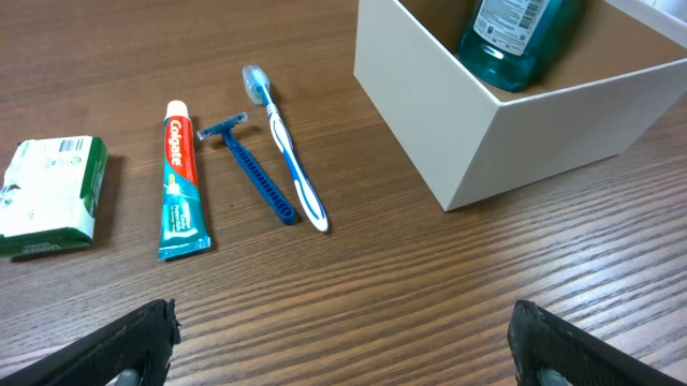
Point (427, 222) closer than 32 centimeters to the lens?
yep
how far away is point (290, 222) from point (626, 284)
23.4 centimeters
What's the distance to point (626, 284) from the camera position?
23.4 centimeters
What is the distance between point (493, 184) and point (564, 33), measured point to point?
18.6 centimeters
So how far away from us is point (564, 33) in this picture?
32.2 centimeters
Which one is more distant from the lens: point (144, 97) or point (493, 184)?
point (144, 97)
